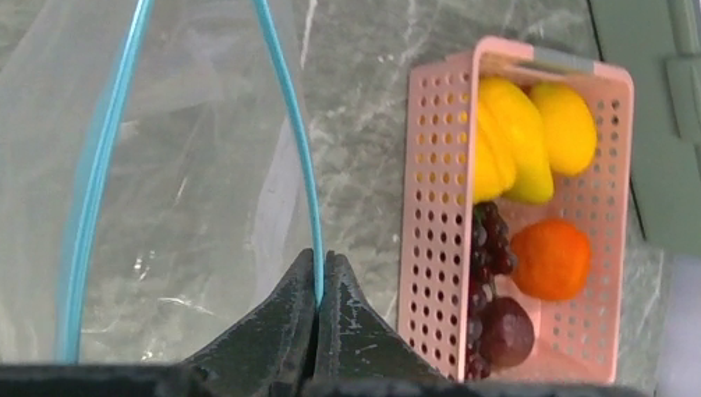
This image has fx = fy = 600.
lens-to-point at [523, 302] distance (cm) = 60
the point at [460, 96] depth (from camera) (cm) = 44
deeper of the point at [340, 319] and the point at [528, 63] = point at [528, 63]
